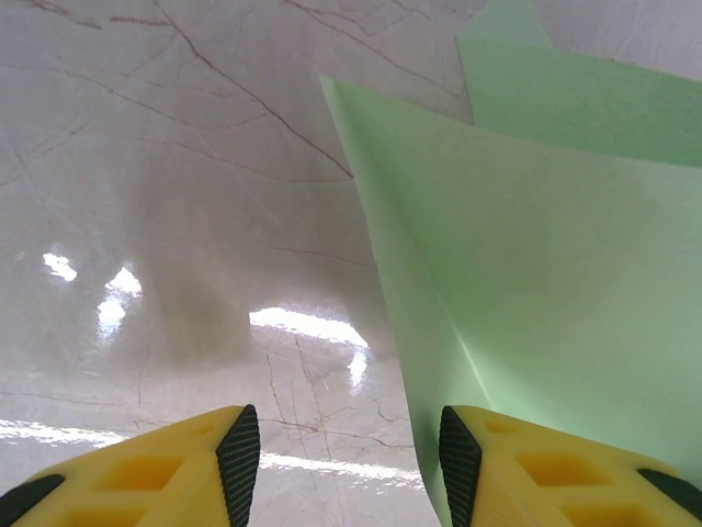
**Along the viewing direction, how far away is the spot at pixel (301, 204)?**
Roughly 9.6 cm.

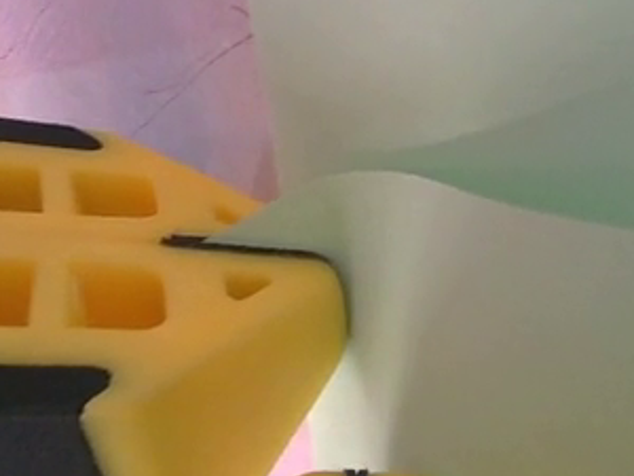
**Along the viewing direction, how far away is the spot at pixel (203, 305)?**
Roughly 9.0 cm.

